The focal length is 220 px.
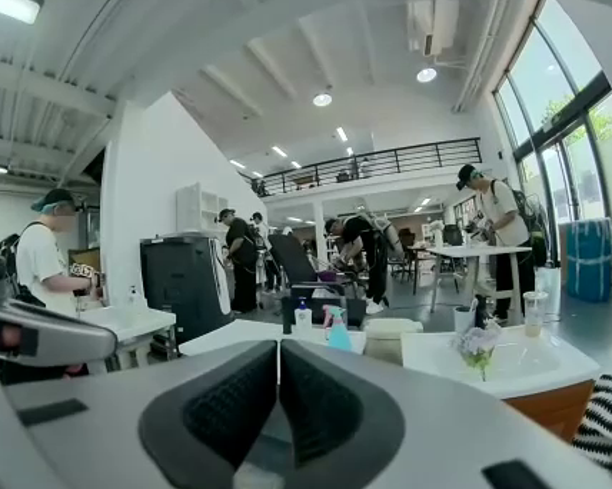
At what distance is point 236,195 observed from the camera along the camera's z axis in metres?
4.27

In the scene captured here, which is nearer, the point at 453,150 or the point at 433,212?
the point at 453,150

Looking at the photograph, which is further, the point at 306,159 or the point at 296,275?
the point at 306,159

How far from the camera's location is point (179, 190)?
2.87m

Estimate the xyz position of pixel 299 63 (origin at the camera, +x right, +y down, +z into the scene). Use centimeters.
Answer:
(-7.0, -477.8, 467.4)

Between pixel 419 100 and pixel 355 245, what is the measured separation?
18.245 ft

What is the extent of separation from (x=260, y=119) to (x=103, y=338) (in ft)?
24.15

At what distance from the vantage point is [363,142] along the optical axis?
6.03 m

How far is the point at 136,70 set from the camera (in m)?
1.20

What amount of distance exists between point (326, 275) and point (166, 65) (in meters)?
2.19

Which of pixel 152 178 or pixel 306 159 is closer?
pixel 152 178

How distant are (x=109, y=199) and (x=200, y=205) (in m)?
1.52

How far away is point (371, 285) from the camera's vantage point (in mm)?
2638

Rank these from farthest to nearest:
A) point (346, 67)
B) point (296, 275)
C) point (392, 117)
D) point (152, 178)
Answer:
1. point (392, 117)
2. point (346, 67)
3. point (152, 178)
4. point (296, 275)

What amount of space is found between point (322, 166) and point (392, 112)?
8.649 feet

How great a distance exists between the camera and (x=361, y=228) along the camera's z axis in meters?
2.59

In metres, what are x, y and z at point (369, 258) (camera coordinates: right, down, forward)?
(0.790, 0.170, 2.646)

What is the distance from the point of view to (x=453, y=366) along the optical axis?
56.9 centimetres

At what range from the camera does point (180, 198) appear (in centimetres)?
287.3

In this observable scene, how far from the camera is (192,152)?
127.55 inches

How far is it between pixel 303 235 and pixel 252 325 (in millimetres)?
6317

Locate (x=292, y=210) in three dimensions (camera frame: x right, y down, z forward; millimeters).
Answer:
(-436, -1095, 6933)

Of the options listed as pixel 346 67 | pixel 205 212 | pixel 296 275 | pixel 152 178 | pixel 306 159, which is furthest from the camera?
pixel 306 159
